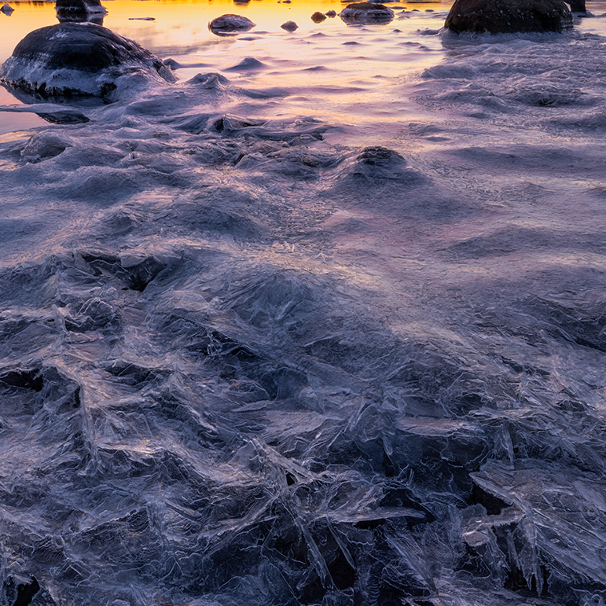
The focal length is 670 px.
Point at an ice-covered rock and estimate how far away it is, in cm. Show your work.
Position in the image: (79, 61)
Opposite edges: (6, 61), (167, 67)
Size in the image = √((167 − 6)² + (67 − 61)²) = 161 px
Physical size ≈ 100.2 cm
Depth = focal length × physical size / size in the image = 670 × 100.2 / 161 = 417.0 cm
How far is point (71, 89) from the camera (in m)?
4.076
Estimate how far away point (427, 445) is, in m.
1.537
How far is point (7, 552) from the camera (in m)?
1.402
